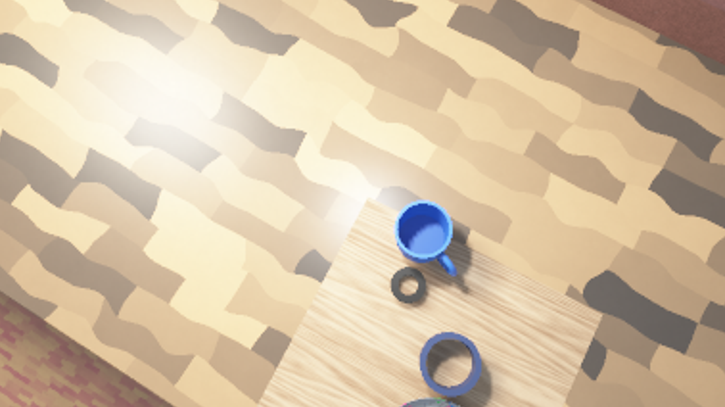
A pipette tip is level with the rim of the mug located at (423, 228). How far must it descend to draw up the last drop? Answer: 9.3 centimetres
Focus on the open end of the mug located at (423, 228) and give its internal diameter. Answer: 8.0 centimetres
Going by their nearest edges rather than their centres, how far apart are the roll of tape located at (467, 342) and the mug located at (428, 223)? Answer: 8.7 centimetres
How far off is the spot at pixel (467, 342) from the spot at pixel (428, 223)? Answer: 20.6 centimetres
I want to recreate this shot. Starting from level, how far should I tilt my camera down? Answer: 78 deg
